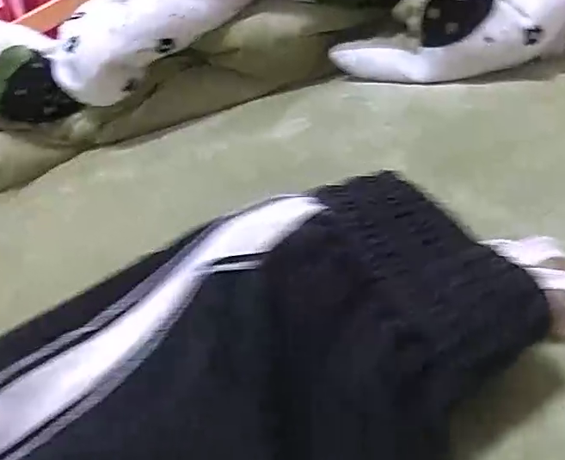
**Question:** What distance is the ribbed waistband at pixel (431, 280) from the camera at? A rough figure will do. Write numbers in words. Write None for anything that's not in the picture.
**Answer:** Two hundred two millimetres

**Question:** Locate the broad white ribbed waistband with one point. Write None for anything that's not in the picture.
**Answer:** None

